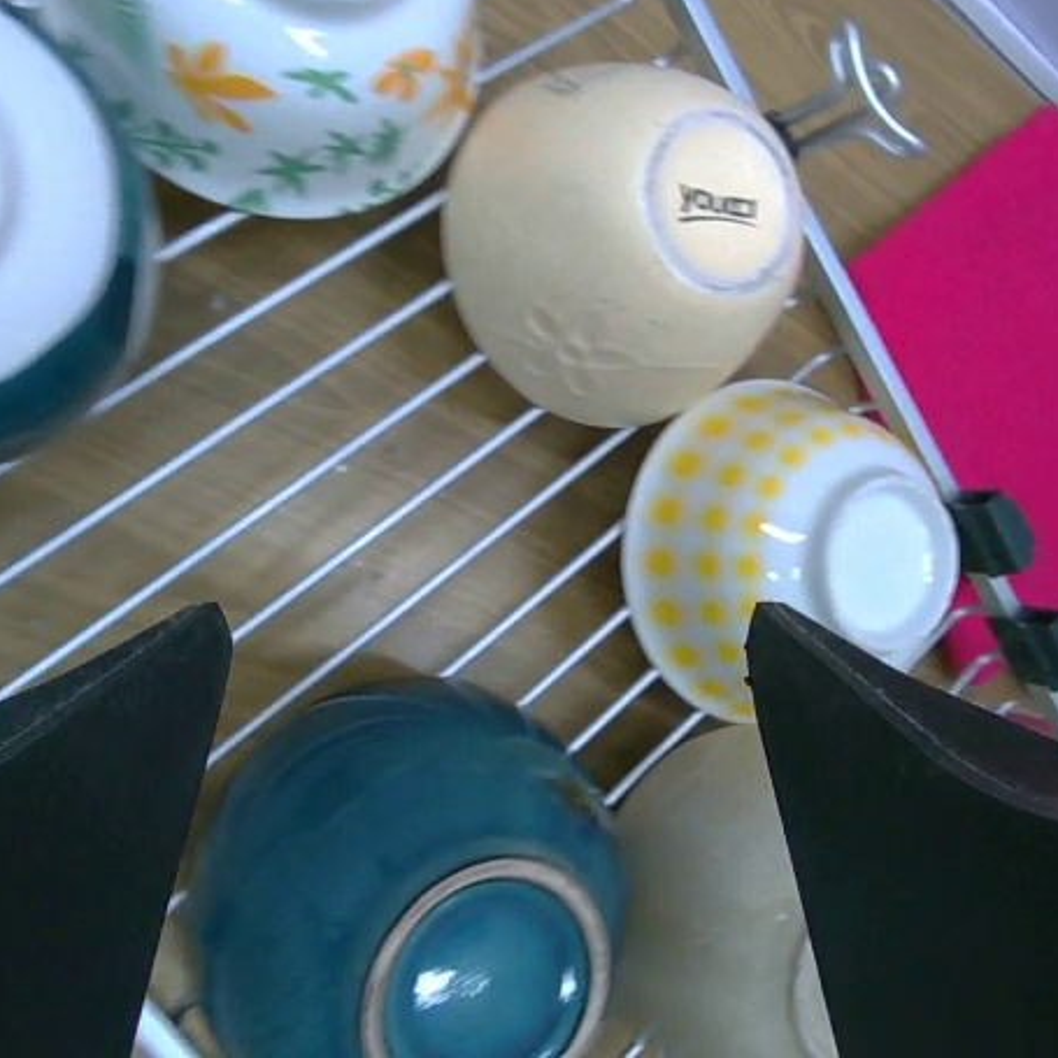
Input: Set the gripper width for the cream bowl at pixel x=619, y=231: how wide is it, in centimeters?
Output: Something like 10.3 cm.
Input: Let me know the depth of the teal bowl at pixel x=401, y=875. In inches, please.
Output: Roughly 7.9 in from the viewpoint.
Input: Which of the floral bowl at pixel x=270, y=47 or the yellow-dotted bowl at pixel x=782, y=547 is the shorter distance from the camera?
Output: The floral bowl is the nearer one.
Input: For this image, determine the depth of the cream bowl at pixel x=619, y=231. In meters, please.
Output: Roughly 0.232 m from the viewpoint.
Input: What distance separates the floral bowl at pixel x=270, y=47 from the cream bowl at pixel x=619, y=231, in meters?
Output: Estimated: 0.093 m.
